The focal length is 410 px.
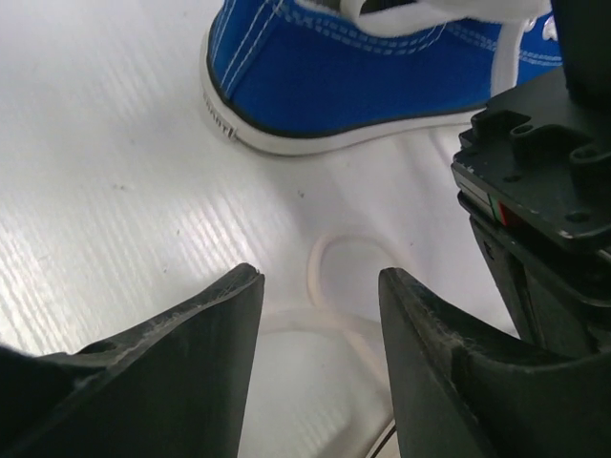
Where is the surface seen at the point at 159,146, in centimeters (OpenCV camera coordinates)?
(-5.8, -3.3, 16.6)

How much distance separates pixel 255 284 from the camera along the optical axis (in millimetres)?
146

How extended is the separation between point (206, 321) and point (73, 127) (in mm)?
106

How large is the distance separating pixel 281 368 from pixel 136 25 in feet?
0.498

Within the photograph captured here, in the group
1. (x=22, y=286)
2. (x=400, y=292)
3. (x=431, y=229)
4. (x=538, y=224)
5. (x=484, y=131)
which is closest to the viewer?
(x=538, y=224)

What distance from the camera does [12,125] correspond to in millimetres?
152

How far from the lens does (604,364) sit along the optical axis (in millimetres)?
36

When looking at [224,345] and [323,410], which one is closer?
[224,345]

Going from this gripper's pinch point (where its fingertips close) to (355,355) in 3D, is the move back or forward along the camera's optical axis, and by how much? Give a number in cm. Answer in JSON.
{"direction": "forward", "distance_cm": 2.9}

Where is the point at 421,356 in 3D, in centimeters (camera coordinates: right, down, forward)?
(2.5, 2.8, 8.8)

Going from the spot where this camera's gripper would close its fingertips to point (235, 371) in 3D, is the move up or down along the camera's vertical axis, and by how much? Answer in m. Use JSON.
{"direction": "down", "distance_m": 0.021}

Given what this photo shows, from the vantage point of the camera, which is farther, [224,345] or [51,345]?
[51,345]

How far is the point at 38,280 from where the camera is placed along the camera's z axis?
14.8 cm

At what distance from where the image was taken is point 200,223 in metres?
0.167

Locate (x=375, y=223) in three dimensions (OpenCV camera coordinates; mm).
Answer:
(33, -2, 190)

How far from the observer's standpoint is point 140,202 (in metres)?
0.161

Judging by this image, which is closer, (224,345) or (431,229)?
(224,345)

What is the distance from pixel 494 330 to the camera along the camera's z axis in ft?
0.294

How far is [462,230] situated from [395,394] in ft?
0.360

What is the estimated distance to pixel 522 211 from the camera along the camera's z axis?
76 mm

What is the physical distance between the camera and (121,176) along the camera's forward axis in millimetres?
160

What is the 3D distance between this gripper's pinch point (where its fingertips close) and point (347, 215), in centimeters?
4.6

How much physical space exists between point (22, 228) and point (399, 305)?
5.20 inches

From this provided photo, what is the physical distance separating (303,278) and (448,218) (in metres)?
0.082

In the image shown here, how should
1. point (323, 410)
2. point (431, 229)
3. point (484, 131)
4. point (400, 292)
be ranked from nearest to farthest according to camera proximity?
point (484, 131) → point (400, 292) → point (323, 410) → point (431, 229)

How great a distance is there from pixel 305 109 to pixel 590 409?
129mm

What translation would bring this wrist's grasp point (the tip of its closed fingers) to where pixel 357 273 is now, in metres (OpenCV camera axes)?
(0.018, 0.002, 0.035)
